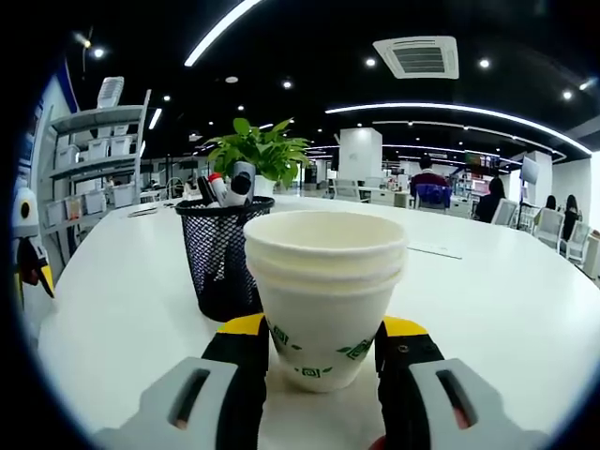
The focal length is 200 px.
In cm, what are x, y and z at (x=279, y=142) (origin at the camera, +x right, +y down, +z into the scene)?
(-11.9, -28.7, 60.4)

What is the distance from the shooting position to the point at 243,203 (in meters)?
0.132

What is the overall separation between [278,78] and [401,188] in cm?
294.1

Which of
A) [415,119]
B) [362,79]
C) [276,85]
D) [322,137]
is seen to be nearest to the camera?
[362,79]

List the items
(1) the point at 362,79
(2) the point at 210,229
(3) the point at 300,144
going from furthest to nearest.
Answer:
(1) the point at 362,79, (3) the point at 300,144, (2) the point at 210,229

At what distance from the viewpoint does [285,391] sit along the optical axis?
90 millimetres

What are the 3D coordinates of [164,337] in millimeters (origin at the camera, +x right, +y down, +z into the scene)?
(-126, 90, 110)

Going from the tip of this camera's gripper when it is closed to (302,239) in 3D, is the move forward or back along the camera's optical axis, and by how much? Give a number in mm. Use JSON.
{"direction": "back", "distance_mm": 18}

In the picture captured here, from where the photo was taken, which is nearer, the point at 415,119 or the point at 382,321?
the point at 382,321

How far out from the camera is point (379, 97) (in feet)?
10.314

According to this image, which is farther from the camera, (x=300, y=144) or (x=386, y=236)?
(x=300, y=144)

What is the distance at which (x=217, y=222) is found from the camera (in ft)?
0.410

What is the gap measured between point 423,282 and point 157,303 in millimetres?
315

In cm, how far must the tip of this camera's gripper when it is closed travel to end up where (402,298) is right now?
10.7

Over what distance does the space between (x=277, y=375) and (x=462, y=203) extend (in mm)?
2971

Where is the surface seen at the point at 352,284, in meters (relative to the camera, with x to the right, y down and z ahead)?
(0.011, 0.017, 0.061)

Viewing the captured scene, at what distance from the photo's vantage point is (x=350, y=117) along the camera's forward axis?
4.530 meters

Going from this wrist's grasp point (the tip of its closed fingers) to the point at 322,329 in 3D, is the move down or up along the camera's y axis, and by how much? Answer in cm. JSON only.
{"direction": "up", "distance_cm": 1.8}

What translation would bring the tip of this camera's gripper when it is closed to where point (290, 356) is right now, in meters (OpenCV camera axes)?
(-0.024, 0.005, -0.048)

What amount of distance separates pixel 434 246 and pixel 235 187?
386 millimetres

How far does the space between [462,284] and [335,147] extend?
5.310m

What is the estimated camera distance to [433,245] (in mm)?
368

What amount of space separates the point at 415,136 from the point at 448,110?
1580 millimetres

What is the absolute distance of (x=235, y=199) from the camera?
128 millimetres

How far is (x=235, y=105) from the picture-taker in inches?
140.68

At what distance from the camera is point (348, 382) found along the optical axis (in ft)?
0.296
